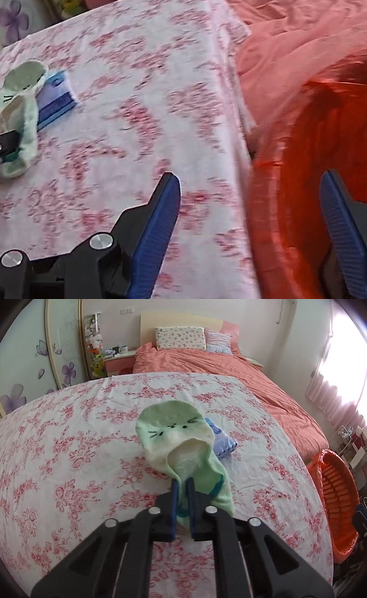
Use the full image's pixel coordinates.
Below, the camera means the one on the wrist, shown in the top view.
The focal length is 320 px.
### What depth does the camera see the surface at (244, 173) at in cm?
20.8

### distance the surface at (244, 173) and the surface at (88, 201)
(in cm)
10.9

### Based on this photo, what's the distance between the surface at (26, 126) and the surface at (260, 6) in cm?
76.3

